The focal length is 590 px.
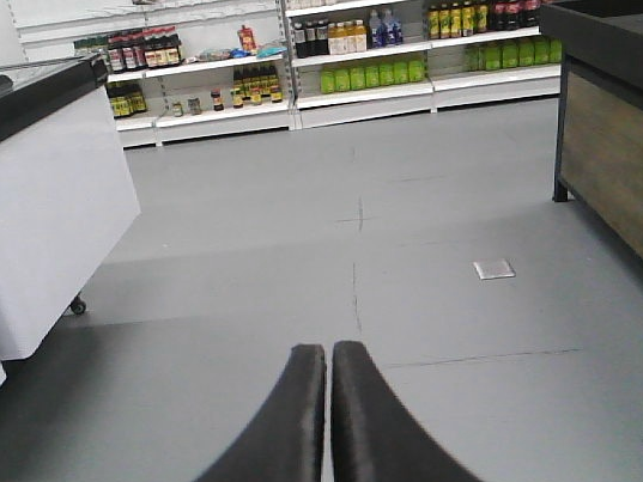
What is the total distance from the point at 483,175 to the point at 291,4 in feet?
5.70

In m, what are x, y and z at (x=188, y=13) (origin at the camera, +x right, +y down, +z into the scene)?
(-0.885, -1.517, 3.953)

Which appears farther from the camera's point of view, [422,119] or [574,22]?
[422,119]

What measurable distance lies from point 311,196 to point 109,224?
121.1 centimetres

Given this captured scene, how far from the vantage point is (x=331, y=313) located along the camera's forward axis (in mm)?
1864

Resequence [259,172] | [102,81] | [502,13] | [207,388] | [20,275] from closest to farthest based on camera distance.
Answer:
[20,275] < [207,388] < [102,81] < [259,172] < [502,13]

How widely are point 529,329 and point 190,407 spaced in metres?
0.95

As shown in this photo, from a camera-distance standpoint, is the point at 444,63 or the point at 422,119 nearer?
the point at 422,119

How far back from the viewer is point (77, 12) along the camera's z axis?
13.137 ft

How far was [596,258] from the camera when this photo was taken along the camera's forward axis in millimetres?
1955

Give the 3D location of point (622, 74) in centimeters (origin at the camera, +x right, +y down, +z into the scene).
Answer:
(78.1, -43.3, 154.5)

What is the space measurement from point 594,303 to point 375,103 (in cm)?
239.0

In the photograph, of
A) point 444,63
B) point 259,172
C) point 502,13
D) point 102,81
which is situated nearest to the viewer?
point 102,81

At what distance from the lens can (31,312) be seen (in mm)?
1307

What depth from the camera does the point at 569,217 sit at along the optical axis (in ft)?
7.39

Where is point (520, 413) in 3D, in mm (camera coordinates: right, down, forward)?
(463, 403, 1387)

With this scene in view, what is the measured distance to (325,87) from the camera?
13.002ft

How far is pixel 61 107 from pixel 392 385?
110.4 centimetres

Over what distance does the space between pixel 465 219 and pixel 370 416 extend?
2.35m

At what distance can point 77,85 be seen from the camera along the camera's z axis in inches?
63.26

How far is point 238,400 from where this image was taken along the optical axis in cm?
155.2

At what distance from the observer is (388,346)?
168.2 cm

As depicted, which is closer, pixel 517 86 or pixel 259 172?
pixel 259 172
